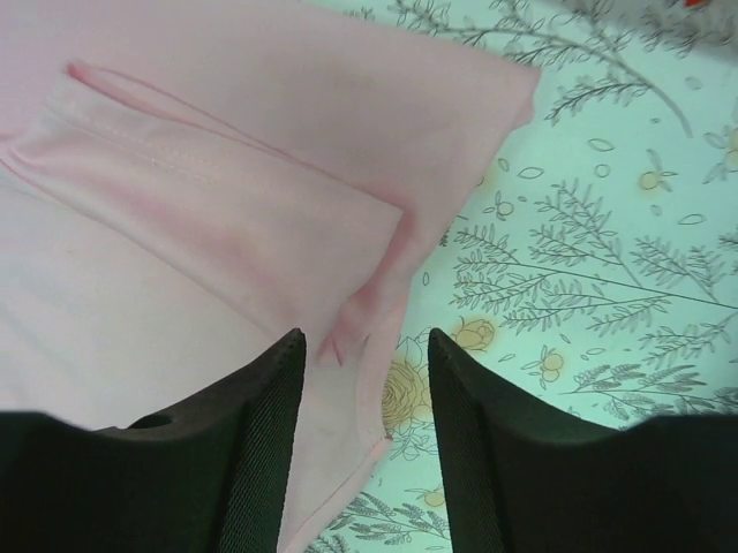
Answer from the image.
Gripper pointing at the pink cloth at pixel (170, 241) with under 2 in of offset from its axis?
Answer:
no
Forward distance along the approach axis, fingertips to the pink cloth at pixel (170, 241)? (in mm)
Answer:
69
